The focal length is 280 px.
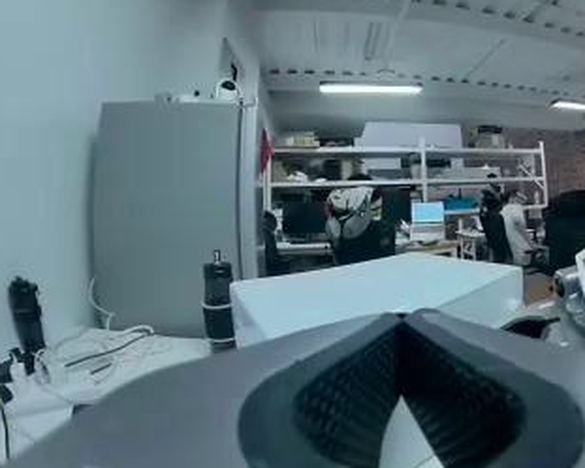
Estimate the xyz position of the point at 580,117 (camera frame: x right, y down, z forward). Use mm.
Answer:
(4652, -1818, 2810)

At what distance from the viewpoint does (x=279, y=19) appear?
7.570ft

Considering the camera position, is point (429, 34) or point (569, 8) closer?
point (569, 8)

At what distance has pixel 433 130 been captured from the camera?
3615 millimetres

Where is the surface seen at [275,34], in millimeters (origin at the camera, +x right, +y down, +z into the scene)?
(-302, -2016, 2590)

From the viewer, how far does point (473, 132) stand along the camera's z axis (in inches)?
133.60

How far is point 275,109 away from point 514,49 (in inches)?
127.63

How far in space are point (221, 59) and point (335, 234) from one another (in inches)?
48.44

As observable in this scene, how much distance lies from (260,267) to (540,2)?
9.598ft

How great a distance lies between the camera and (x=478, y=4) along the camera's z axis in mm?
1560

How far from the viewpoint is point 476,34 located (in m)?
1.969

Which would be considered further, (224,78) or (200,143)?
(224,78)

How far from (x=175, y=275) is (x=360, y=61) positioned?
3162 millimetres

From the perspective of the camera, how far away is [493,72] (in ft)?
8.652

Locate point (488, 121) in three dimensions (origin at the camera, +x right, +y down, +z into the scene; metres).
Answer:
(2.822, -1.642, 3.274)

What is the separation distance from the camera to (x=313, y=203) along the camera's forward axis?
10.813 feet

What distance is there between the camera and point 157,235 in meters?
0.949

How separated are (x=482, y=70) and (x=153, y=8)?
3.604 m

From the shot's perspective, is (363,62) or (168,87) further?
(363,62)

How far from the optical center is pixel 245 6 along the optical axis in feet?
5.743

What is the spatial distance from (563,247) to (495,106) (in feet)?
10.117

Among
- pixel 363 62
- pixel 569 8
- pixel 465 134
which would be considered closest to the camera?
pixel 569 8

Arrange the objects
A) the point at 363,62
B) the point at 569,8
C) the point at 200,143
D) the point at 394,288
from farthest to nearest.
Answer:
the point at 363,62 → the point at 569,8 → the point at 200,143 → the point at 394,288
